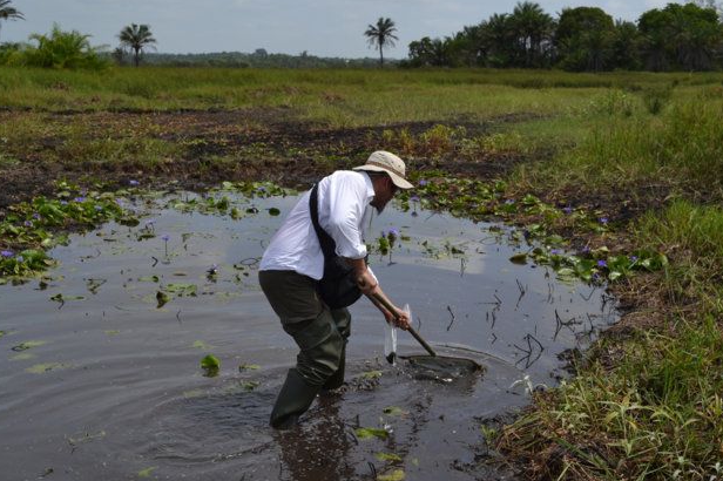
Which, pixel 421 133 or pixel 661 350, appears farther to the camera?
pixel 421 133

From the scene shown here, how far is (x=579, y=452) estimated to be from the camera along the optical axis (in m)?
3.42

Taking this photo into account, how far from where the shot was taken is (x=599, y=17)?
74854mm

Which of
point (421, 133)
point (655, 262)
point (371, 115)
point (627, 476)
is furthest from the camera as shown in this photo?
point (371, 115)

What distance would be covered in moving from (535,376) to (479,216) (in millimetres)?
4567

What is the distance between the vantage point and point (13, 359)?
5.07 metres

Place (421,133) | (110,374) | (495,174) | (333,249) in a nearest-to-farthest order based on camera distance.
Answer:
1. (333,249)
2. (110,374)
3. (495,174)
4. (421,133)

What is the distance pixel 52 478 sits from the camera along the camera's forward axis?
369 cm

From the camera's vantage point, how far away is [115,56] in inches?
2833

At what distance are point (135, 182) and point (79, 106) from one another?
10.3 meters

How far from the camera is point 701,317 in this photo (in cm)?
510

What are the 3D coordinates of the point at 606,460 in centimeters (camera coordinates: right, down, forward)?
(113, 101, 348)

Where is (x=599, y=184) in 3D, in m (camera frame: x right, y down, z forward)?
(2.95, -0.69, 9.46)

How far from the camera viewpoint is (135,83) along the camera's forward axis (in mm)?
24657

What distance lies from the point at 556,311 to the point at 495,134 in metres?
8.65

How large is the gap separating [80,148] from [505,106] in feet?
42.6

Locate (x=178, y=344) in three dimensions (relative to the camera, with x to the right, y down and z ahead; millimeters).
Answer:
(-1299, 740, 5441)

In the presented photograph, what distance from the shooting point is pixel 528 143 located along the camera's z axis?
521 inches

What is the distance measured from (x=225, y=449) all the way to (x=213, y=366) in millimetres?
1069

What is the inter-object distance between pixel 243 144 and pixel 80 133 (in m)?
3.03

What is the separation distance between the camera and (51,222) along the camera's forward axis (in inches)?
322

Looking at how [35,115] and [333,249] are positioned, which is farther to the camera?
[35,115]
